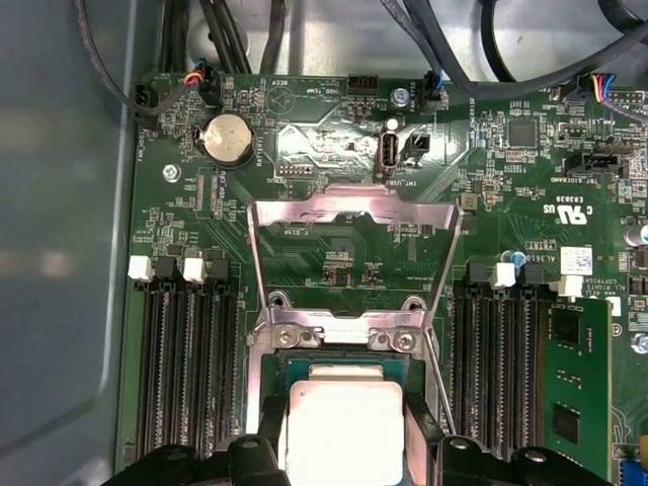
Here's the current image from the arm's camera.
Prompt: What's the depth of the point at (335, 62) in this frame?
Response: The point at (335, 62) sits about 7.3 inches away.

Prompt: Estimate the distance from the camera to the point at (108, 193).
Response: Around 6.1 inches.

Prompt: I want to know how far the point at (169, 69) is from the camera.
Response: It's about 7.4 inches away.

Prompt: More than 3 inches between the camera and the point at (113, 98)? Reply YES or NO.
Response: YES

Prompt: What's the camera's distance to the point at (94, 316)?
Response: Estimated at 5.8 inches.

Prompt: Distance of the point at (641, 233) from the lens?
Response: About 6.2 inches from the camera.

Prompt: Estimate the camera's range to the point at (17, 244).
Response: About 4.3 inches from the camera.

